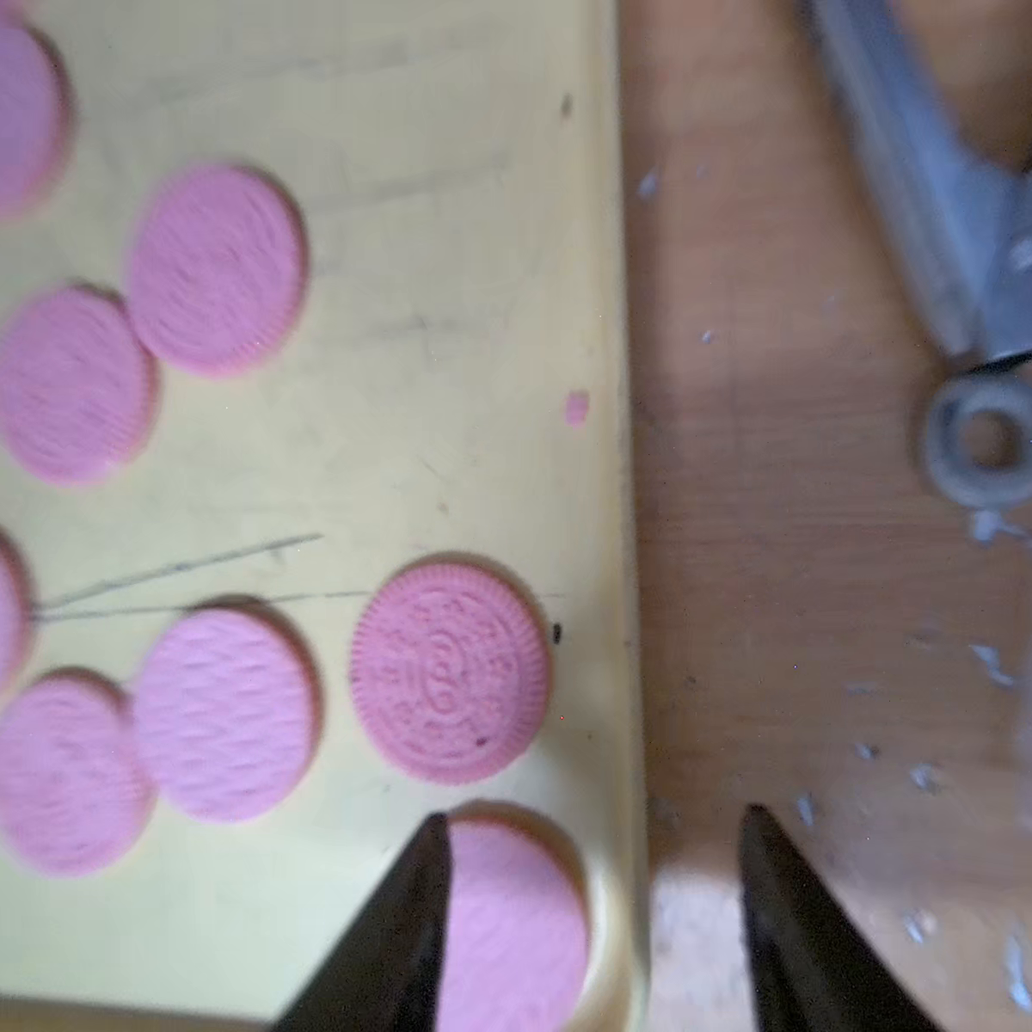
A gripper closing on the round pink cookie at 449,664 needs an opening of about 43 millimetres.
